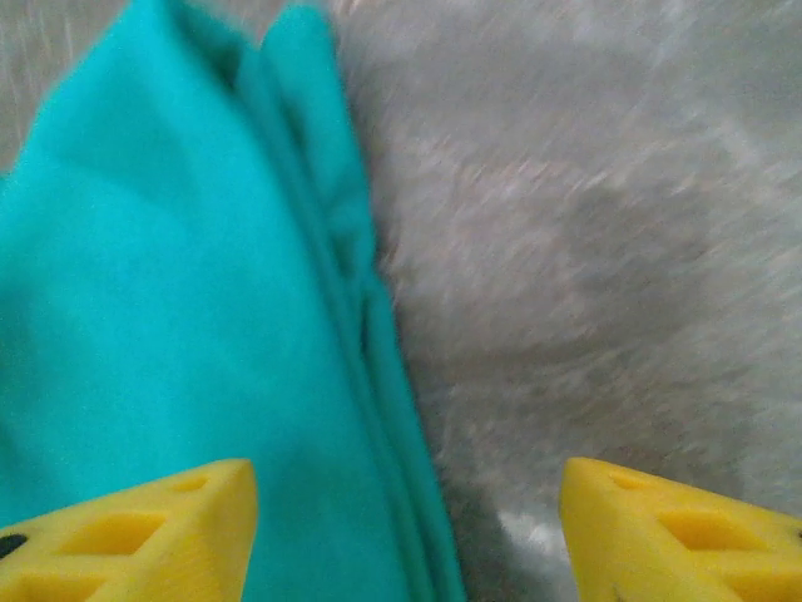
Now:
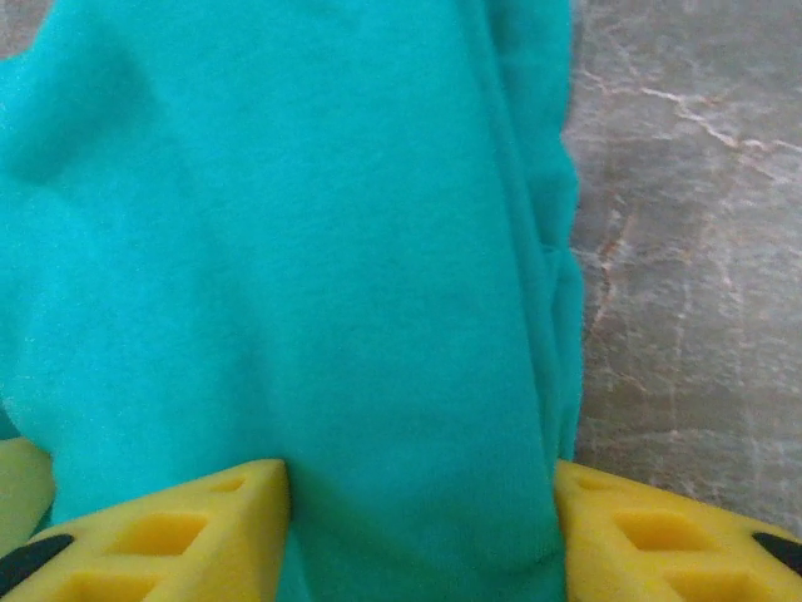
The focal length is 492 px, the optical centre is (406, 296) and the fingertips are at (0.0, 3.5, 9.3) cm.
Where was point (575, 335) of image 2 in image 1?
[385, 337]
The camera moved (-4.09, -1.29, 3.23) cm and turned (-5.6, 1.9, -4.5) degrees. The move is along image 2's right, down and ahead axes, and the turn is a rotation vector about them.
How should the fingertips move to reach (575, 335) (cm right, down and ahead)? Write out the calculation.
Match in image 1: (385, 337)
Lens distortion: small
Without the rotation = (385, 337) rotated by (5.6, -1.9, 4.5) degrees = (367, 286)
Shift in x = 367 − 575 = -208 px
Pixels from centre = 367 − 406 = -39 px
Depth = (focal length × move right − pixels from centre × move ahead) ÷ shift = (492 × (-4.09) − (-39) × 3.23) ÷ (-208) = (-2012.28 − (-125.97)) ÷ (-208) = -1886.31 ÷ (-208) = 9.1 cm
Right of the camera = (x − centre x) × depth ÷ focal length = (575 − 406) × 9.1 ÷ 492 = 3.1 cm
Down from the camera = (y − centre y) × depth ÷ focal length = (335 − 296) × 9.1 ÷ 492 = 0.7 cm
Offset = (right, down, depth) − fingertips = (3.1, 0.7, 9.1) − (0.0, 3.5, 9.3) = (3.1, -2.8, -0.2) cm
Would closing now pinch that exact spot? no
